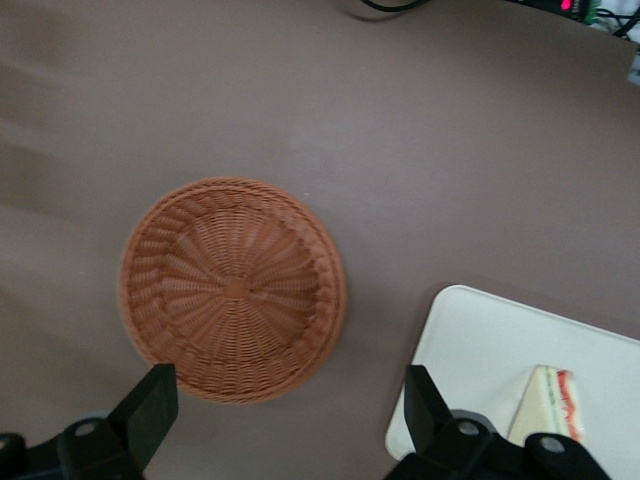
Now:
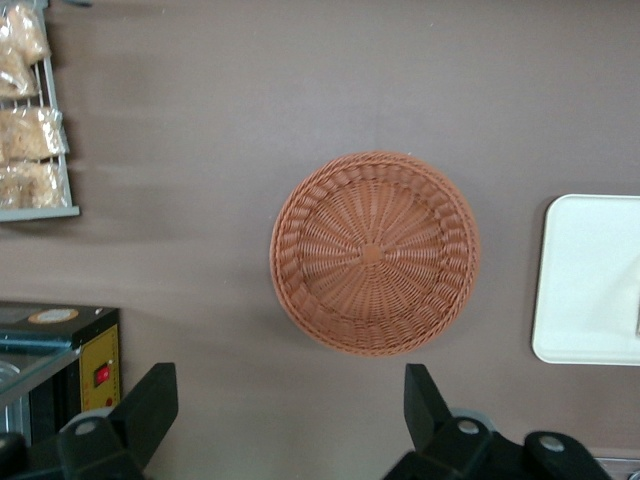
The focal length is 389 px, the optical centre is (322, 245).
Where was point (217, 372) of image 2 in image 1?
[48, 366]
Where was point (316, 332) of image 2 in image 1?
[149, 354]
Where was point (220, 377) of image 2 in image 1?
[50, 372]
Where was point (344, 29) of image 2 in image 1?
[272, 47]
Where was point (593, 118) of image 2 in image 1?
[507, 212]
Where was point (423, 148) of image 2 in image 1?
[322, 192]
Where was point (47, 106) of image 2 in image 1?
out of view
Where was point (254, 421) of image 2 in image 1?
hidden
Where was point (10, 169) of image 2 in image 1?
out of view
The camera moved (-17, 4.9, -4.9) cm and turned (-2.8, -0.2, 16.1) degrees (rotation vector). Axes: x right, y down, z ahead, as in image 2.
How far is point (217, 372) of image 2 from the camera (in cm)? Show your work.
In image 1: (48, 366)
Lens distortion: small
With the camera's turn undone = (48, 366) rotated by (2.8, 0.2, -16.1) degrees = (96, 415)
Parallax in x = 96 − 217 = -121 px
Pixels from centre = 96 − 322 = -226 px
Depth = (focal length × move right − pixels from centre × move ahead) / parallax = (389 × (-17) − (-226) × (-4.9)) / (-121) = (-6613 − 1107.4) / (-121) = -7720.4 / (-121) = 63.8 cm
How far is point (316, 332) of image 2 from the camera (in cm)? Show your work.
In image 1: (149, 354)
Lens distortion: small
With the camera's turn undone = (149, 354) rotated by (2.8, 0.2, -16.1) degrees = (187, 376)
Parallax in x = 187 − 316 = -129 px
Pixels from centre = 187 − 322 = -135 px
Depth = (focal length × move right − pixels from centre × move ahead) / parallax = (389 × (-17) − (-135) × (-4.9)) / (-129) = (-6613 − 661.5) / (-129) = -7274.5 / (-129) = 56.4 cm
